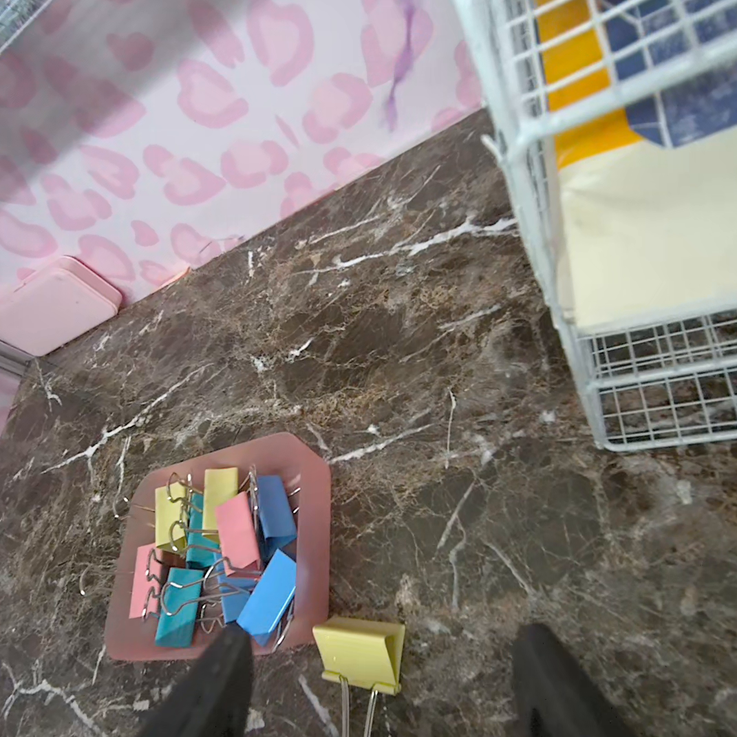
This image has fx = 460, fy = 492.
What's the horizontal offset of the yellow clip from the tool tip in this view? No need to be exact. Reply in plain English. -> 11mm to the left or so.
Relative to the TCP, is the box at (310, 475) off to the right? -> nope
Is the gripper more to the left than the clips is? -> nope
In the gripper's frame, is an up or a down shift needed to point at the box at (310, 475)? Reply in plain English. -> The gripper should go down.
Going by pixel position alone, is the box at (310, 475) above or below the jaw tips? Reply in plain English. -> In the 2D image, the box at (310, 475) is above the jaw tips.
